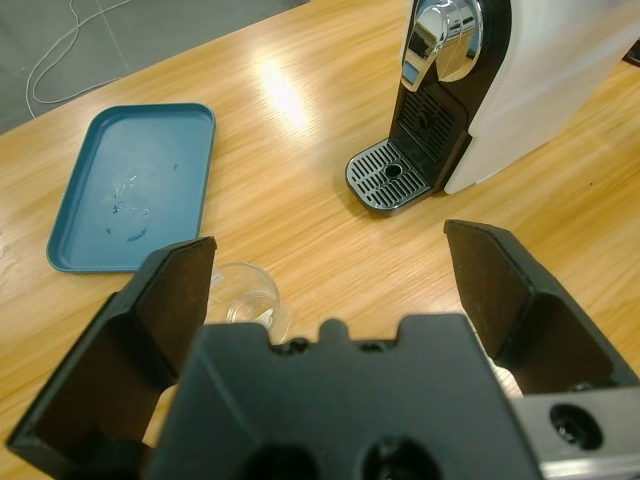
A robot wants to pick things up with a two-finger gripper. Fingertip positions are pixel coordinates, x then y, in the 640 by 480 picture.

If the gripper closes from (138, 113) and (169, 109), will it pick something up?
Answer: No

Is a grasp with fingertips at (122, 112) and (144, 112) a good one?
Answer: No

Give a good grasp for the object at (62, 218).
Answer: [[151, 123], [156, 100]]

